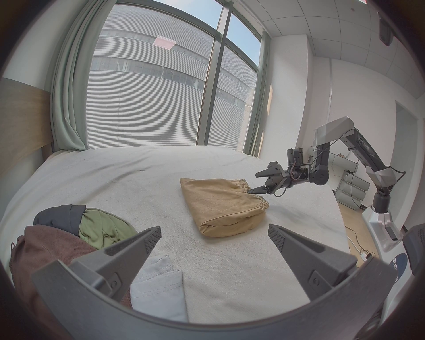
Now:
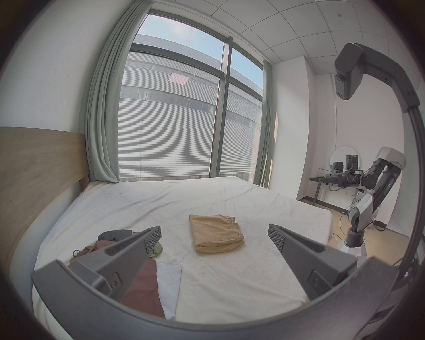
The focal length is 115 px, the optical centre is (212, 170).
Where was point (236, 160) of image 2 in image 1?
[226, 129]
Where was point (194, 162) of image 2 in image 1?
[179, 126]
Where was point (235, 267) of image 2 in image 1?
[271, 253]
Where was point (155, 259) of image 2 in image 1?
hidden
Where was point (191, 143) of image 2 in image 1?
[176, 104]
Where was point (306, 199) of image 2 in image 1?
hidden
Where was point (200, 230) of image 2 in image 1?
[203, 199]
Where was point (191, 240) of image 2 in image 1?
[190, 217]
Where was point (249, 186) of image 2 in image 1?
[243, 155]
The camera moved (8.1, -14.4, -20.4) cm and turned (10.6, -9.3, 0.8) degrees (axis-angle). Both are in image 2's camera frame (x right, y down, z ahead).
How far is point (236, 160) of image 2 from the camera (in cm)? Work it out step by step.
Same point in image 1: (226, 129)
Lens distortion: small
Corrected for the turn = (226, 129) rotated by (-10.6, 9.3, -0.8) degrees = (244, 151)
Parallax in y = 151 - 160 = -9 px, too small to triangulate
Depth by eye: about 195.7 cm
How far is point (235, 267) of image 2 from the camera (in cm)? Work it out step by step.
Same point in image 1: (271, 253)
Lens distortion: too large to triangulate
Depth by eye: about 35.2 cm
